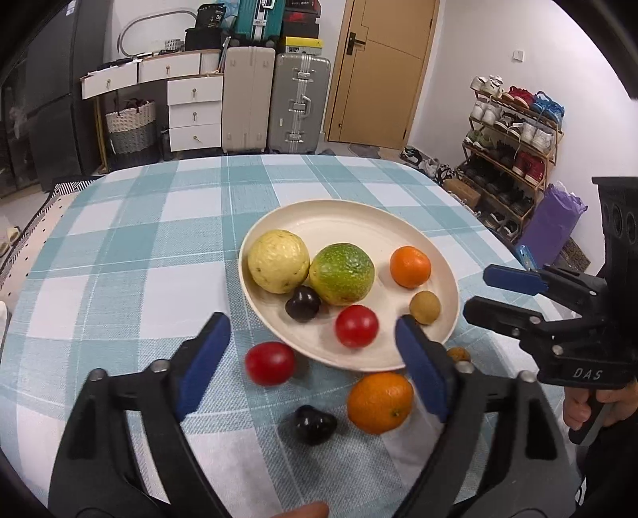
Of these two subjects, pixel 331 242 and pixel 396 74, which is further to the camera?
pixel 396 74

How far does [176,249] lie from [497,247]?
0.452 meters

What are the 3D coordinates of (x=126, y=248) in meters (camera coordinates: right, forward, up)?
(-0.196, 0.205, 0.002)

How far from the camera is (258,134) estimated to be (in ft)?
4.648

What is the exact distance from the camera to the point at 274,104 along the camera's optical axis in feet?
4.263

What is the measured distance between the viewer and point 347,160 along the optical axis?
1.527ft

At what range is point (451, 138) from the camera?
171.5 cm

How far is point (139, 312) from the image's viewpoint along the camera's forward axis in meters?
0.158

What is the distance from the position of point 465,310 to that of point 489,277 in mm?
62

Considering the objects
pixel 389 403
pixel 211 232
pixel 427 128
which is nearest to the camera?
pixel 389 403

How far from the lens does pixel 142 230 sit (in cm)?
22.9

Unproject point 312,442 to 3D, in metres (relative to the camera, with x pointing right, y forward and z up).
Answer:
(0.000, 0.104, -0.105)

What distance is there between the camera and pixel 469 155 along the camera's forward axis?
5.025ft

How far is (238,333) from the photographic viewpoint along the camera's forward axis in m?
0.166

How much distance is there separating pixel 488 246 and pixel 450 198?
145 millimetres

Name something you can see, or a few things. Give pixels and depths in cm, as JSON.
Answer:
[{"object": "cream plate", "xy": [359, 211], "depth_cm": 27.7}, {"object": "red tomato", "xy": [356, 326], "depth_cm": 15.2}, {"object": "green fruit", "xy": [342, 273], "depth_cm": 16.2}, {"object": "brown round fruit", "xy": [425, 307], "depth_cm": 17.6}, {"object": "yellow fruit", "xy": [278, 261], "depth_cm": 16.5}, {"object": "dark plum", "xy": [314, 424], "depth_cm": 10.7}]

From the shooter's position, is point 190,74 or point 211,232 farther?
point 190,74

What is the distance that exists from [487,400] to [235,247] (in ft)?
0.752
